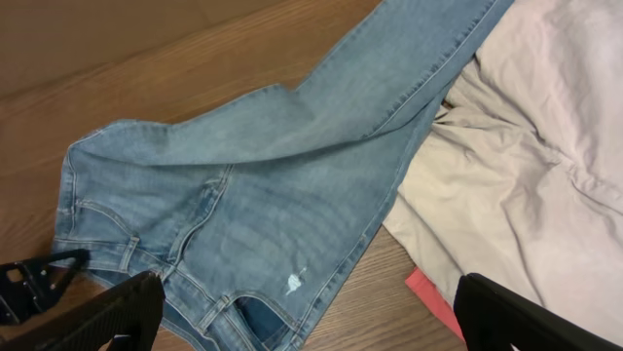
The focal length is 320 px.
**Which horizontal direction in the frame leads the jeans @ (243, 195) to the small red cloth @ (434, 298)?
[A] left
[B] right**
B

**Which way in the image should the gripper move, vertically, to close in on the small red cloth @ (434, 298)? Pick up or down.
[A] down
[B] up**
A

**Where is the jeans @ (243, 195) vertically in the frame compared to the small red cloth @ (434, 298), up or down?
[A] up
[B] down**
A

